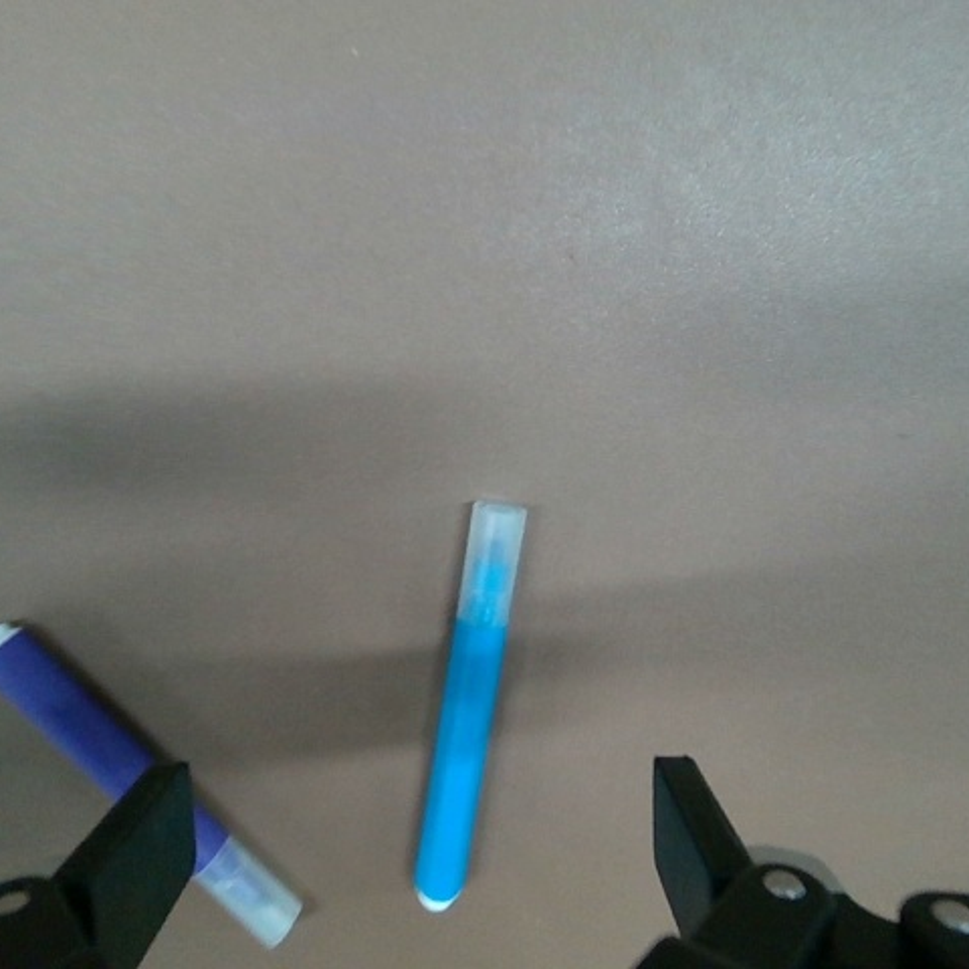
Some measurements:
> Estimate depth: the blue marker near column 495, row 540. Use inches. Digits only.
8.9
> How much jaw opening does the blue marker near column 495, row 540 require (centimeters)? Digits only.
1.5
